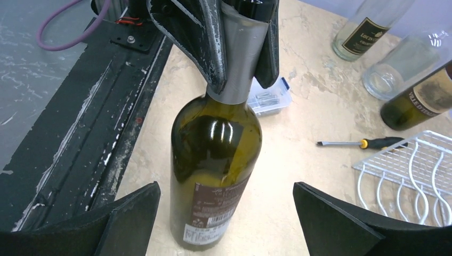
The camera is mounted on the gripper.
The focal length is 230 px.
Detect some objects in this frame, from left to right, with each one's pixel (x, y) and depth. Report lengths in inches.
1. clear plastic container: [271, 101], 16.0 in
2. clear glass bottle: [373, 18], 18.8 in
3. screwdriver: [381, 143], 17.8 in
4. white wire rack: [420, 165], 19.0 in
5. clear glass bottle: [421, 52], 17.4 in

